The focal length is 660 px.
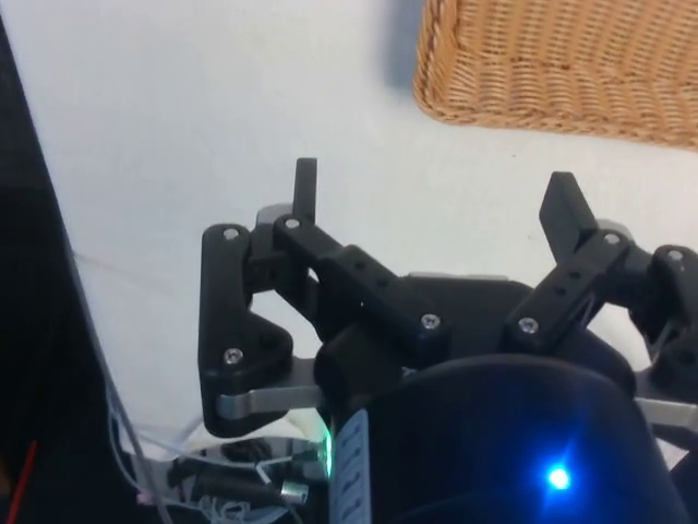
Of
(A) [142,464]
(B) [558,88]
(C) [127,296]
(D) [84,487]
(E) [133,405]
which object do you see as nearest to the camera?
(B) [558,88]

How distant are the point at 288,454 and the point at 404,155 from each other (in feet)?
1.772

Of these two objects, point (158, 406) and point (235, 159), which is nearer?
point (235, 159)

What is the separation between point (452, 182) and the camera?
62.5cm

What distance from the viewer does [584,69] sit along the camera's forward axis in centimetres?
53.8

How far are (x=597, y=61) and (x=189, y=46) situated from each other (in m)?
0.323

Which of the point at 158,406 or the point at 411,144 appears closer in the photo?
the point at 411,144

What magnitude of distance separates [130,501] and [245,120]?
71.5 cm

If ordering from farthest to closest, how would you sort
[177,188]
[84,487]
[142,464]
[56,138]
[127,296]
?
[84,487] > [142,464] > [127,296] > [177,188] > [56,138]

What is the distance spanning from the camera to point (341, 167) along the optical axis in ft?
1.992

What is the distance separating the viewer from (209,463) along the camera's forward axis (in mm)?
966

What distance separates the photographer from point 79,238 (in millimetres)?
652

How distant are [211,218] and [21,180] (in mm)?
619

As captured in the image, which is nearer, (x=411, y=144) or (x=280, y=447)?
(x=411, y=144)

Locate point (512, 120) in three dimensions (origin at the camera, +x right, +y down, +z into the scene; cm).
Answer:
(12.3, -11.7, 51.1)

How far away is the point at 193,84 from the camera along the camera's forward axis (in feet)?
1.782

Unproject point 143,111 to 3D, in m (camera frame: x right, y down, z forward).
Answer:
(-0.174, -0.135, 0.559)

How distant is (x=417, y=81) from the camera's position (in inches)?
19.12

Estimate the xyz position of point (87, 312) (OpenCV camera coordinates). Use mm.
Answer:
(-287, 42, 727)

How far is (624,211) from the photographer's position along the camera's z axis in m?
0.660

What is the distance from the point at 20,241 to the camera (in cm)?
117.0

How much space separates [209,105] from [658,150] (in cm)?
40.3
